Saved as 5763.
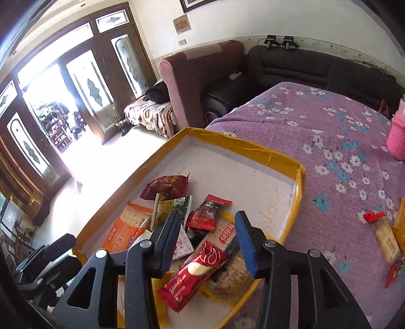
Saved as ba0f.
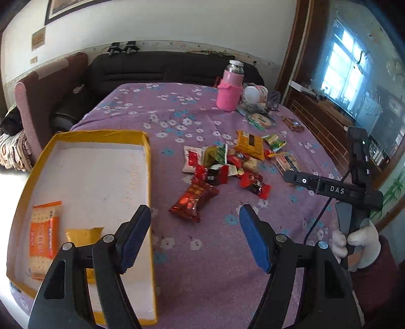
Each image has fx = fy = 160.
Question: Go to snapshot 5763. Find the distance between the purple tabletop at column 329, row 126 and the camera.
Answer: 28.3 centimetres

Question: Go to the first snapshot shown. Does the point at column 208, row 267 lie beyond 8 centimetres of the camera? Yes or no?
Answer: Yes

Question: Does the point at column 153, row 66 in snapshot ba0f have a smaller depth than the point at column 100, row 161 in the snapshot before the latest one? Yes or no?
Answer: Yes

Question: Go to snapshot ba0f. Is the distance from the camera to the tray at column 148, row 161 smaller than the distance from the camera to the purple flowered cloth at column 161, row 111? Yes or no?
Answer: Yes

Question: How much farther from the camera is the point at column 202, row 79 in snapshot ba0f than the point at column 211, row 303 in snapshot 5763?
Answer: 124.1 centimetres

